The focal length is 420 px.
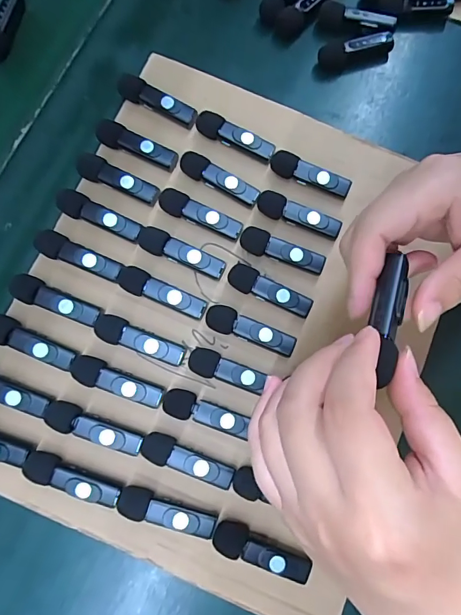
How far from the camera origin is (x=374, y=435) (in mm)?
142

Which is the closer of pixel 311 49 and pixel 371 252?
pixel 371 252

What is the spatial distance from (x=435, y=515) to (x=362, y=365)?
0.184 ft

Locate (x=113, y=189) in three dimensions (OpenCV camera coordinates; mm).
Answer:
(-87, -91, 324)

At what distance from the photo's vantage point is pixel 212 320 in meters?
0.303

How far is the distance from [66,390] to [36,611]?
0.142 m

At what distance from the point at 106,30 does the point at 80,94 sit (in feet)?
0.240

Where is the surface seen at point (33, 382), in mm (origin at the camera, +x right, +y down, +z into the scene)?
(-136, 52, 313)

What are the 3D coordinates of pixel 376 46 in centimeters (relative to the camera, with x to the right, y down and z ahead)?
(12.4, -22.1, 33.2)

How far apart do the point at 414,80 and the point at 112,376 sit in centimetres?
34.4

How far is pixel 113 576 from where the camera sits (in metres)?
0.296

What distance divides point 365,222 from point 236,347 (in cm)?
15.1

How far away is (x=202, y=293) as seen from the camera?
0.318 metres

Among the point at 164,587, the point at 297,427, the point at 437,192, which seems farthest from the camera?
the point at 164,587

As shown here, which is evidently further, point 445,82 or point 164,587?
point 445,82

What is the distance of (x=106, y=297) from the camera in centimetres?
32.1

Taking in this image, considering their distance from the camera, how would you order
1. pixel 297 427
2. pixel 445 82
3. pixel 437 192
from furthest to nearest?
pixel 445 82 → pixel 437 192 → pixel 297 427

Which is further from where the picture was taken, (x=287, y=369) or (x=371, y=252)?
(x=287, y=369)

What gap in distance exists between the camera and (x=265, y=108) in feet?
1.114

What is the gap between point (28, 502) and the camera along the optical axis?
0.989 feet

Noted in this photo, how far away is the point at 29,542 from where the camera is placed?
0.983 feet

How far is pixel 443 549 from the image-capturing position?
139 mm

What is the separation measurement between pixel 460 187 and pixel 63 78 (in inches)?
13.34
